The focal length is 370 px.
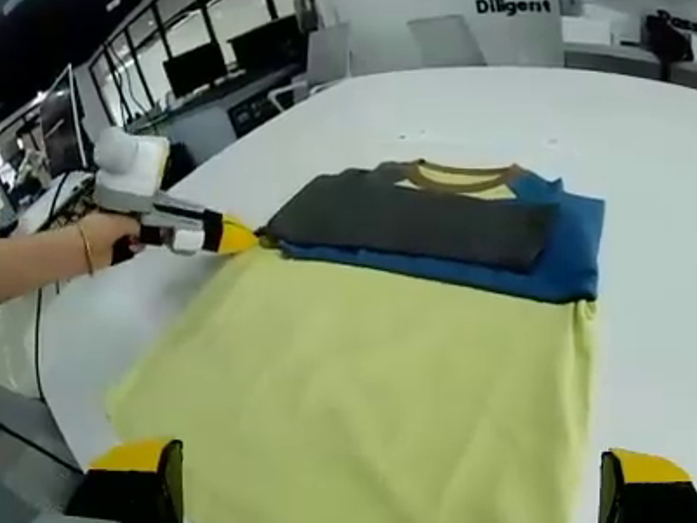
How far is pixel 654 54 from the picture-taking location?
116.3 centimetres

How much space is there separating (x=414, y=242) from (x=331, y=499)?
22.2cm

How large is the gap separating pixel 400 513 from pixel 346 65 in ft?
7.16

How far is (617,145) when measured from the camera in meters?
0.39

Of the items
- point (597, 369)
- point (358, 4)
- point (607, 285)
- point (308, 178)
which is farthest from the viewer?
point (358, 4)

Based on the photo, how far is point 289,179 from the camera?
53.2 cm

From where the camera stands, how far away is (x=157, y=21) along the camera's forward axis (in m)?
3.71

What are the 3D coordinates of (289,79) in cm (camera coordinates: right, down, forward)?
(-43.2, -127.1, 231.0)

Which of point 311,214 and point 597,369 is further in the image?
point 311,214

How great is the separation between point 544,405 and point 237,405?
8.01 inches

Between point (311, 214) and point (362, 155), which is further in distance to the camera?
point (362, 155)

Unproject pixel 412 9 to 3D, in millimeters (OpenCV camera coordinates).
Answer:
(400, -1787, 2110)

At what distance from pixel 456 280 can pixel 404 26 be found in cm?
257.2

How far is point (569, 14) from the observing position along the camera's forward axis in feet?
4.63

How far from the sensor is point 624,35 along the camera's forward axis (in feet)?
4.51

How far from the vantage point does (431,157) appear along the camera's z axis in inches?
18.28

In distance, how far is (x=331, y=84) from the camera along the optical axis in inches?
74.60

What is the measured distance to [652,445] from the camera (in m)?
0.13

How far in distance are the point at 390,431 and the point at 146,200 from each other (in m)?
0.28

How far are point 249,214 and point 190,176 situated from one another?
363 millimetres

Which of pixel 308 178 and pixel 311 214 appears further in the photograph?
pixel 308 178

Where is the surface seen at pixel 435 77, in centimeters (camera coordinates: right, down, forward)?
(22.3, -50.4, 88.5)

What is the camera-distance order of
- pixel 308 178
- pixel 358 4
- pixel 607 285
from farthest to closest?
pixel 358 4 > pixel 308 178 > pixel 607 285
